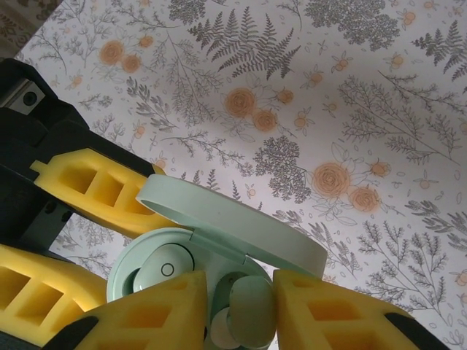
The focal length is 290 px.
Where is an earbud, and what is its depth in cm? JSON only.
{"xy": [171, 260], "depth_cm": 9.1}
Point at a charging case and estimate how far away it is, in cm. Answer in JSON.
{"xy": [226, 233], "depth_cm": 7.2}
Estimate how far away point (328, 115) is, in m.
0.34
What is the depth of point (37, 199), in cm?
12.4
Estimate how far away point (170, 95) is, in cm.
38.7
